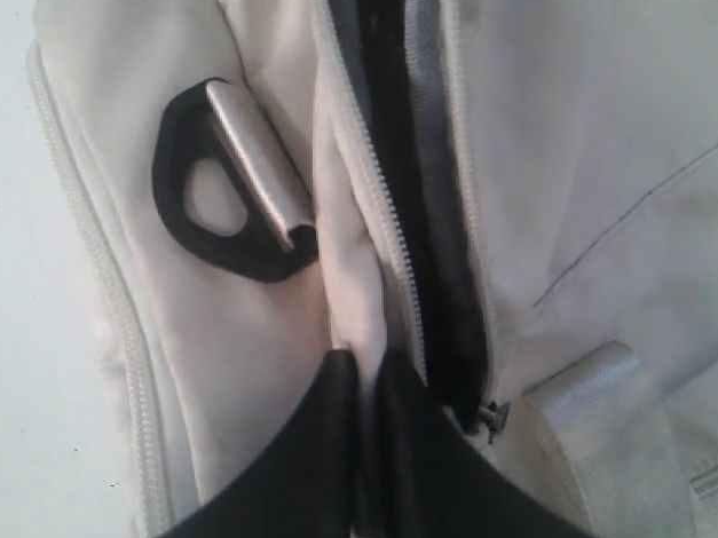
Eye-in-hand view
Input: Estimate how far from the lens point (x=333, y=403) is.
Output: 3.7 inches from the camera.
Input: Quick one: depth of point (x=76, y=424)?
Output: The camera is 12.2 inches from point (x=76, y=424).
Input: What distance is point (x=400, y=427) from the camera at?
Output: About 3.5 inches.
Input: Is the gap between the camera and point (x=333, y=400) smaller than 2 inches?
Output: no
